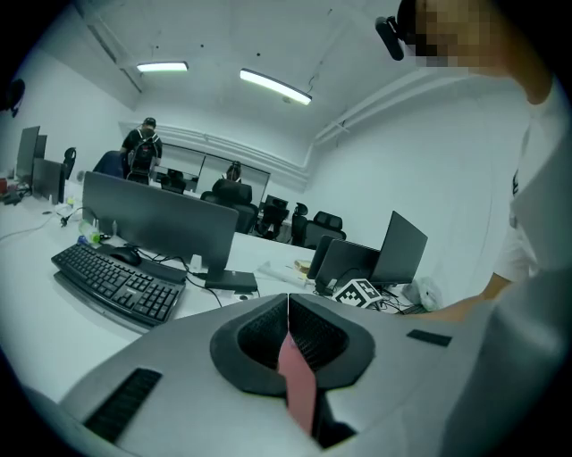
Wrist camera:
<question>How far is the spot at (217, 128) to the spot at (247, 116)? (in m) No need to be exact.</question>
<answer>Roughly 0.7 metres.</answer>
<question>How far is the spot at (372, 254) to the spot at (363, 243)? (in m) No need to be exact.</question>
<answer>Roughly 1.0 metres.</answer>
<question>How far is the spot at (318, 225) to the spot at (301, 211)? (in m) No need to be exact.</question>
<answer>Roughly 0.4 metres.</answer>
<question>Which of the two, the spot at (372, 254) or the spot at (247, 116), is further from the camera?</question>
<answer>The spot at (247, 116), it's more distant.</answer>
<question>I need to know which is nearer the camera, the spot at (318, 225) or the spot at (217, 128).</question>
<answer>Going with the spot at (318, 225).</answer>
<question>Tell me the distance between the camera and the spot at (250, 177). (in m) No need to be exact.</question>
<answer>Around 3.3 metres.</answer>
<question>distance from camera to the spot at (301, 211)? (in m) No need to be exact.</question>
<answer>I'd estimate 2.0 metres.</answer>
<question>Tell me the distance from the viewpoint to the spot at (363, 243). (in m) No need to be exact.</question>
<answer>About 1.6 metres from the camera.</answer>
